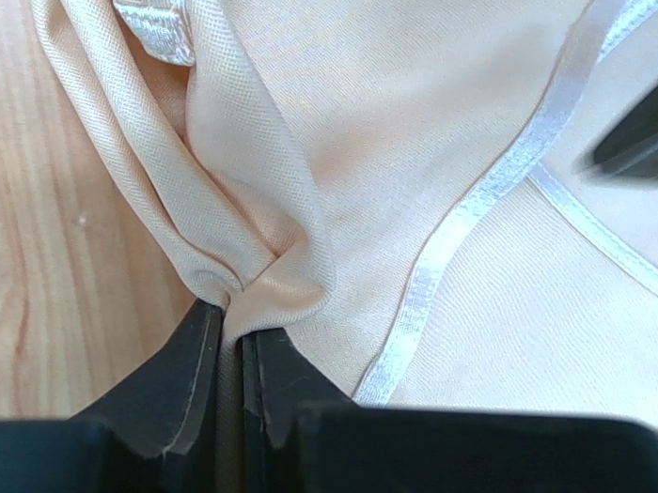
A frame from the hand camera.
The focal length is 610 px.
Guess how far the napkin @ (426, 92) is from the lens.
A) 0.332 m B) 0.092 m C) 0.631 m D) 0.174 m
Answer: D
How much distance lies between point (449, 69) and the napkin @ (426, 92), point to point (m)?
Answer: 0.010 m.
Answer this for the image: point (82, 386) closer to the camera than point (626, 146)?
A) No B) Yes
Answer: A
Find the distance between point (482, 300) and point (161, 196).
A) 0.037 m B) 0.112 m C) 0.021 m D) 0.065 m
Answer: B
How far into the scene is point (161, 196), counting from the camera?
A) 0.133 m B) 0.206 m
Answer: A
